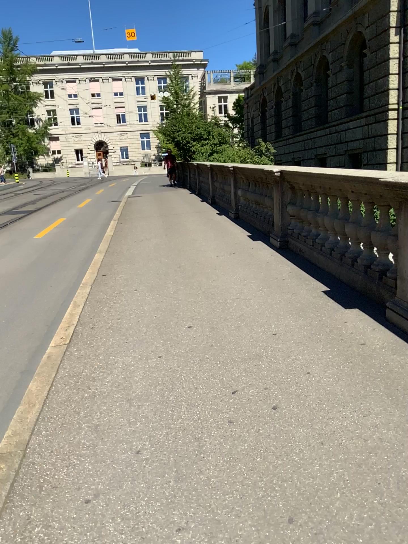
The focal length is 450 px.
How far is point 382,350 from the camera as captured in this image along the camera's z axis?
9.66ft

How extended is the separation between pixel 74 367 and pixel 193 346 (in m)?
0.86

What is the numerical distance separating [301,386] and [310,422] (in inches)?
13.8

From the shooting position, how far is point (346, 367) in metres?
2.79

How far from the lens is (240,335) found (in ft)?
11.4

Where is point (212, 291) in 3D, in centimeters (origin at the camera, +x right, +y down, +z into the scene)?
(8, 21, 457)

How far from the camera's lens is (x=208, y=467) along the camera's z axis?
2.05 metres

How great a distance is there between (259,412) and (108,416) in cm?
83

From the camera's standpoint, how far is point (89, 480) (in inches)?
79.6

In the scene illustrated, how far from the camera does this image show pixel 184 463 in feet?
6.85

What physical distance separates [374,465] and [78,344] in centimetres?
240

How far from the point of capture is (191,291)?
462 centimetres

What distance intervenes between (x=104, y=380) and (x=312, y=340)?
4.80 ft

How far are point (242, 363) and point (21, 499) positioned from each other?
1.53m

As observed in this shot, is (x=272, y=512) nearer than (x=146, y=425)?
Yes

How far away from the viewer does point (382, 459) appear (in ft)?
6.57

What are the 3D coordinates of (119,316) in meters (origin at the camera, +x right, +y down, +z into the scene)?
(-0.77, 0.42, 4.07)

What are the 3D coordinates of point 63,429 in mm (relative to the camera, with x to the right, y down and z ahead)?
(-759, 854, 2434)

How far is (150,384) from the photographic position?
2842 mm
